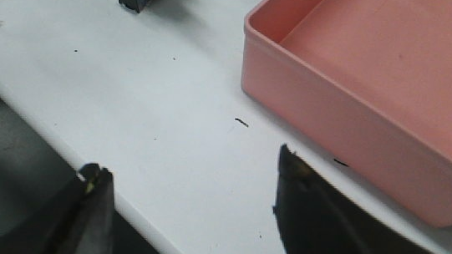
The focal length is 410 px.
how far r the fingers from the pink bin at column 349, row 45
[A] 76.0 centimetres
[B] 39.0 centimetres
B
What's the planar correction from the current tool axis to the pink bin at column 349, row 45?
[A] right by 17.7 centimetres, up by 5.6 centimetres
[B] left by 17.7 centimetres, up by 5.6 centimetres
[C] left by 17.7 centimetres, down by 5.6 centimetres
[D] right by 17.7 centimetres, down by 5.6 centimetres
D
